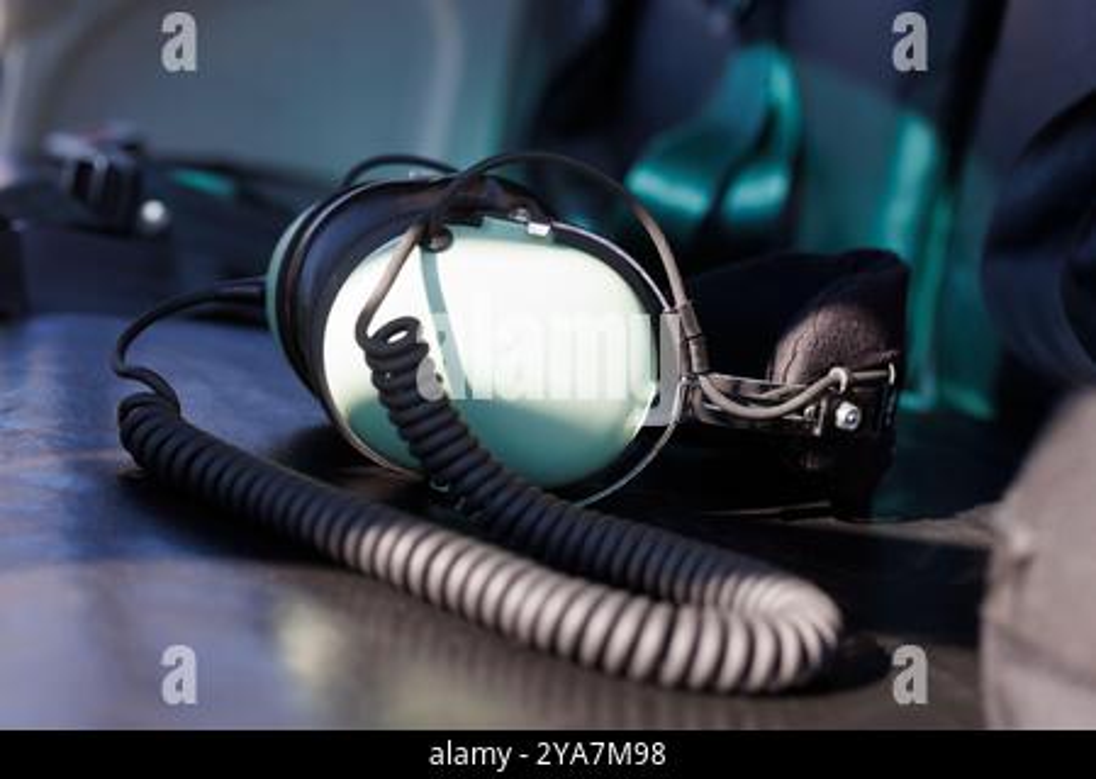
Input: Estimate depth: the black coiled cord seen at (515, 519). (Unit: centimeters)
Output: Depth: 66.2 centimeters.
